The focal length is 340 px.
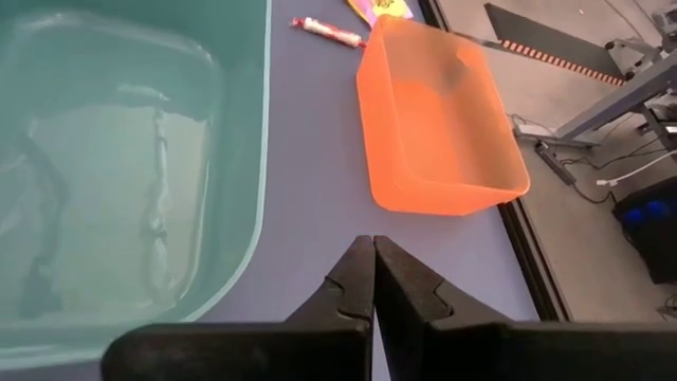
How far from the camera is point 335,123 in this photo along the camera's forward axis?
332 mm

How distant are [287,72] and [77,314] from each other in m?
0.26

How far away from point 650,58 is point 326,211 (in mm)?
3835

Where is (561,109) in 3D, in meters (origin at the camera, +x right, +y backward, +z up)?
(1.442, -2.223, 0.539)

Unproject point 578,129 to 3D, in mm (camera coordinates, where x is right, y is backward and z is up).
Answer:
(1331, -1905, 350)

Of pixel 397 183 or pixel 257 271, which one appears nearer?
pixel 257 271

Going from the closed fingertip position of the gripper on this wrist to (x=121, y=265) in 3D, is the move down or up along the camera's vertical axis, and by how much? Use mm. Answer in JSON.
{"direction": "down", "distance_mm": 26}

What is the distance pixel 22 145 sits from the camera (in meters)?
0.22

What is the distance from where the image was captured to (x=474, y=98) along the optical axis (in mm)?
361

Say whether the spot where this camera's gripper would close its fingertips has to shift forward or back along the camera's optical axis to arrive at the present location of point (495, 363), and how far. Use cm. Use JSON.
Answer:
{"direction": "back", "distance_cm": 7.0}

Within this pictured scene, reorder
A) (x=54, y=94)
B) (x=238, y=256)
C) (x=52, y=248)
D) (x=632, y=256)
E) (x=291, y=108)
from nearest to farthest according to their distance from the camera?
(x=238, y=256) → (x=52, y=248) → (x=54, y=94) → (x=291, y=108) → (x=632, y=256)

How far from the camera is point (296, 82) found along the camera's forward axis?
337 mm

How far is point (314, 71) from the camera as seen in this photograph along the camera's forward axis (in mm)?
351

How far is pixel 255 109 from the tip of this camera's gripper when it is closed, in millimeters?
103

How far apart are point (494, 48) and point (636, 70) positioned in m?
1.61

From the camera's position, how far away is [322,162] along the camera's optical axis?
305 millimetres

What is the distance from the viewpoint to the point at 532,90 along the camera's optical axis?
2.19 m

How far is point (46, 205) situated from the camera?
0.679 feet

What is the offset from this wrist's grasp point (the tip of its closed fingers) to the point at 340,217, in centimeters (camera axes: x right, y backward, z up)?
(-1.1, -17.9, -0.3)

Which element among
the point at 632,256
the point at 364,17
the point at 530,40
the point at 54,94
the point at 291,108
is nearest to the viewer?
the point at 54,94

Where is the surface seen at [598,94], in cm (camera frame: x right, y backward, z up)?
(191.4, -252.4, 72.3)

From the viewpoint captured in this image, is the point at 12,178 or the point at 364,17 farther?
the point at 364,17

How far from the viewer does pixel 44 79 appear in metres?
0.24

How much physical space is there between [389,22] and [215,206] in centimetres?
23.4

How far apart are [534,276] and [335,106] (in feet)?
0.83

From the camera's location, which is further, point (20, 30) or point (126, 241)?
point (20, 30)

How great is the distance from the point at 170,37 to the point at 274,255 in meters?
0.21
